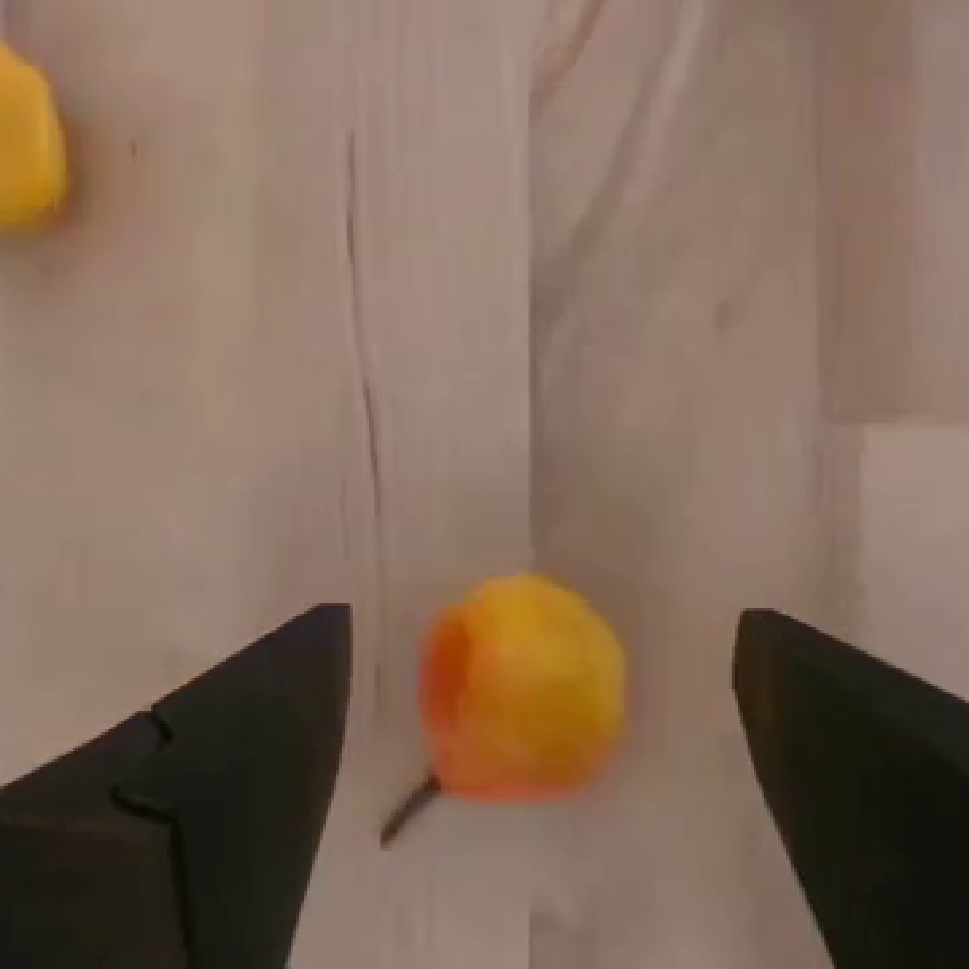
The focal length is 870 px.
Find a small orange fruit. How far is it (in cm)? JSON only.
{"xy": [518, 685], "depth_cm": 11.1}
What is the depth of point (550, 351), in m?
0.138
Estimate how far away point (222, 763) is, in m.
0.066
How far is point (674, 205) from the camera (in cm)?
13.7
